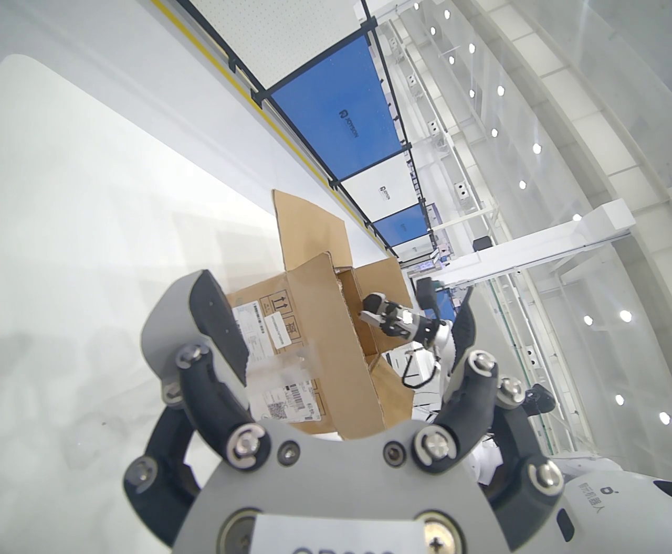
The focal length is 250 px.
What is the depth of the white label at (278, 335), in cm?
32.9
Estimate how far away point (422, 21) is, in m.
5.936
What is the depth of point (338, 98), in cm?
232.9
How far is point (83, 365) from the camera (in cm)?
24.4
